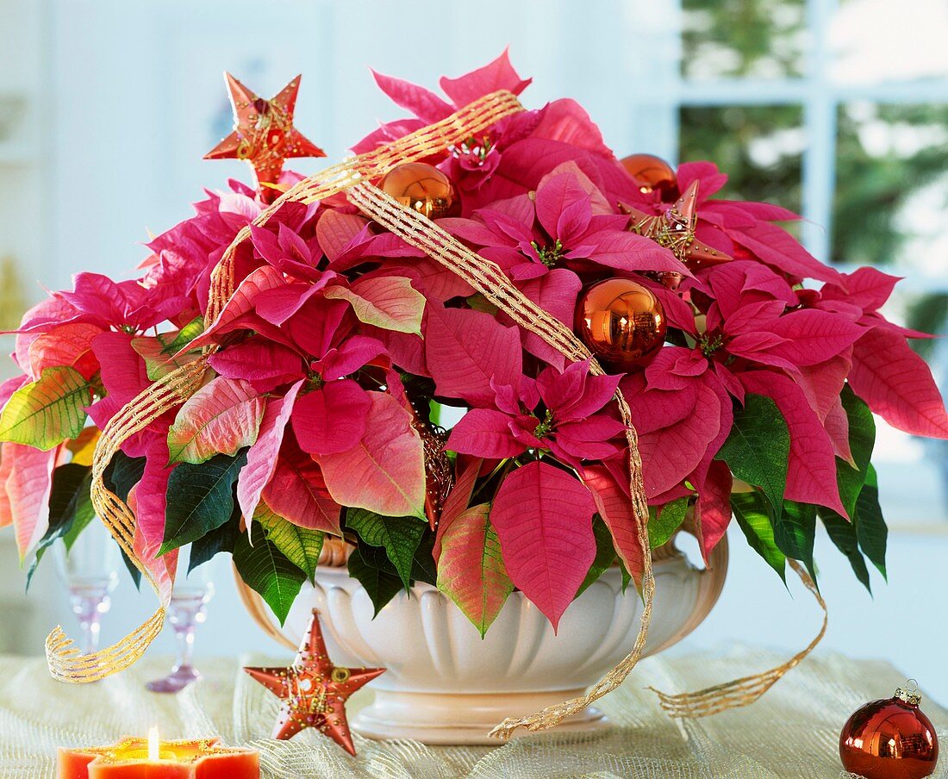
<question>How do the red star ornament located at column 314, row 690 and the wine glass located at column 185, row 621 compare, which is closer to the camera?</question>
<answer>The red star ornament.</answer>
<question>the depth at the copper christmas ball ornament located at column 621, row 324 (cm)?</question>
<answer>99.3 cm.</answer>
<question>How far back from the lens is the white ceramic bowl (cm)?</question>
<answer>107.3 cm.</answer>
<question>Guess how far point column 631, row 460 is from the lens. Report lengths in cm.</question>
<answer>96.5 cm.</answer>
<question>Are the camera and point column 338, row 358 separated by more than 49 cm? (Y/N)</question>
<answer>Y.</answer>
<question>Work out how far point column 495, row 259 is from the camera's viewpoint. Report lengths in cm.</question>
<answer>102.6 cm.</answer>
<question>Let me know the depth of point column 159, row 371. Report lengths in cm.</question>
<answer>101.2 cm.</answer>
